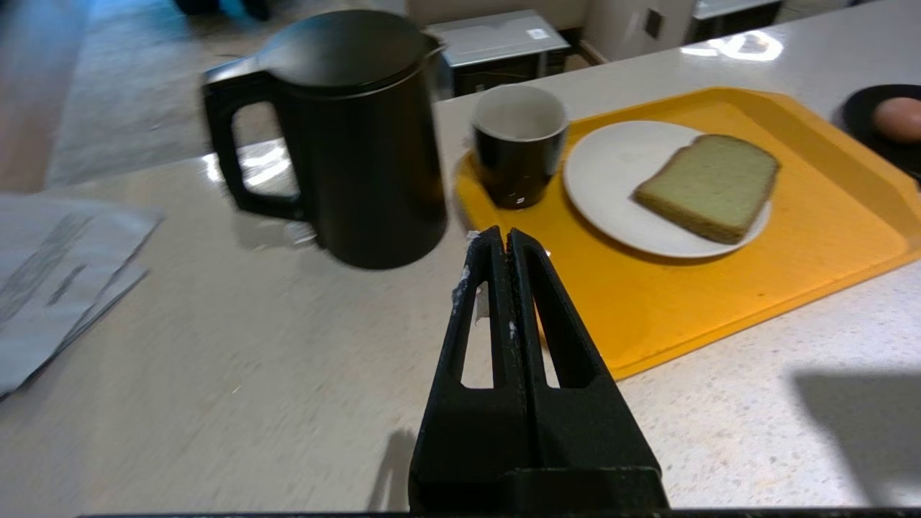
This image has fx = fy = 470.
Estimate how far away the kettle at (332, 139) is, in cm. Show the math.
True size: about 17.0 cm
Endpoints: (211, 143), (436, 137)
Size in the image = sqrt((436 - 211)^2 + (143 - 137)^2) = 225 px
Distance = focal length * true size / size in the image = 470 * 17.0 / 225 = 35.5 cm
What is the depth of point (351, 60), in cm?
31.4
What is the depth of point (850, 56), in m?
0.656
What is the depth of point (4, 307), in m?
0.408
